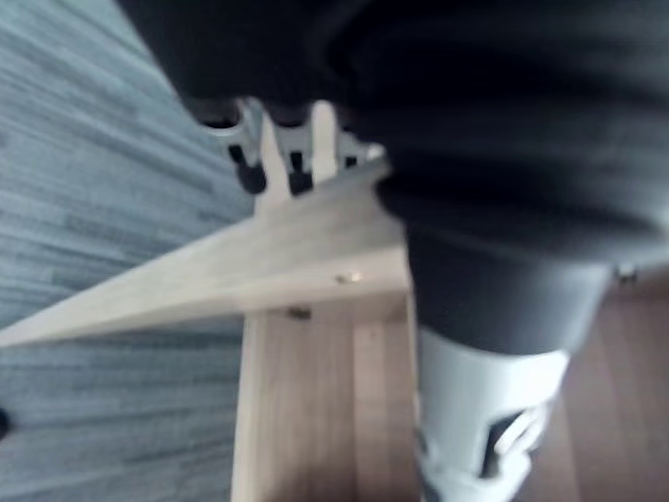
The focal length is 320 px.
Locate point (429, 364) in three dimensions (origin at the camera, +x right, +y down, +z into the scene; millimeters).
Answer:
(22, 26, 71)

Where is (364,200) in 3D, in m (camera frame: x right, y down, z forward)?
(0.008, -0.013, 0.085)

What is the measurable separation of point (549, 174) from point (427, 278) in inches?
1.13

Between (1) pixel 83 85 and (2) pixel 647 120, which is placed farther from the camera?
(1) pixel 83 85

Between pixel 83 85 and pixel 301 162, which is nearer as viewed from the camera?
pixel 301 162

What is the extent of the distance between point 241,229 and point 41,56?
30.18 inches

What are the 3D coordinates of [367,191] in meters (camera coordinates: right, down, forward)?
(0.009, -0.016, 0.084)

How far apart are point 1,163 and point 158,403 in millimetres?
472

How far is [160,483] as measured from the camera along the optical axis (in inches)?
22.77

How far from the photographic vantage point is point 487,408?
0.07 metres

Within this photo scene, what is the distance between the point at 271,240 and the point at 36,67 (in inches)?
30.02

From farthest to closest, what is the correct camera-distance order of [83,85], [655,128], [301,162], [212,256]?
[83,85]
[301,162]
[212,256]
[655,128]

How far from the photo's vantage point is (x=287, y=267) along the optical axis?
10.0 centimetres

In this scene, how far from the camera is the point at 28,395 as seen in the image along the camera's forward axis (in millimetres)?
473

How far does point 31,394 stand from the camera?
0.48m

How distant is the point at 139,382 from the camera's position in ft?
1.93

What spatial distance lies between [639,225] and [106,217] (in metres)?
0.73

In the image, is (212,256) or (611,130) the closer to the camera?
(611,130)

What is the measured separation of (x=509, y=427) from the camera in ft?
0.24

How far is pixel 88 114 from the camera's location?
62.5 centimetres

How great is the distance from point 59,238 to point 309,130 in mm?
617

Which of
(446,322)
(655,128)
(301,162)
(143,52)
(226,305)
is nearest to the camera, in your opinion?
(655,128)

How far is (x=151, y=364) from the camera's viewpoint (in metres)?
0.61
